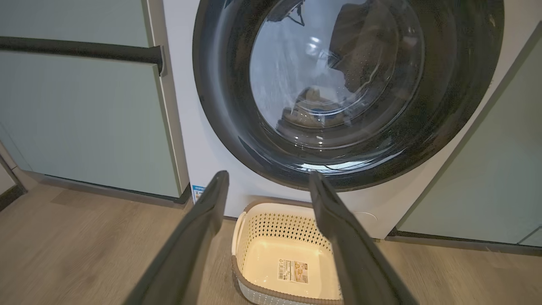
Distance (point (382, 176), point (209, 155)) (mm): 390
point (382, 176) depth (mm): 428
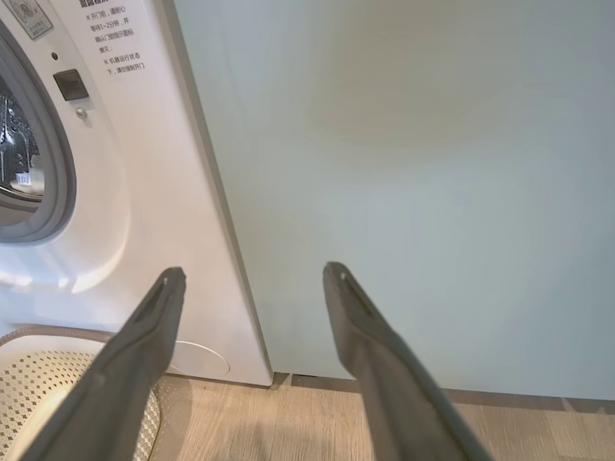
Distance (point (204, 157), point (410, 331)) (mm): 273
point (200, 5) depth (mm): 181
